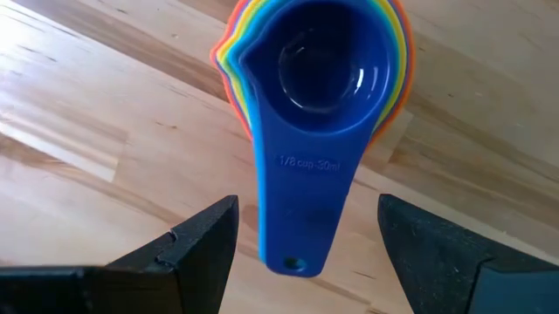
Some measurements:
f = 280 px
Question: How big a vertical shift, in the end effector's frame, aims the gripper at the measuring cups at <314, 73>? Roughly is fine.
Answer: Up 5 cm.

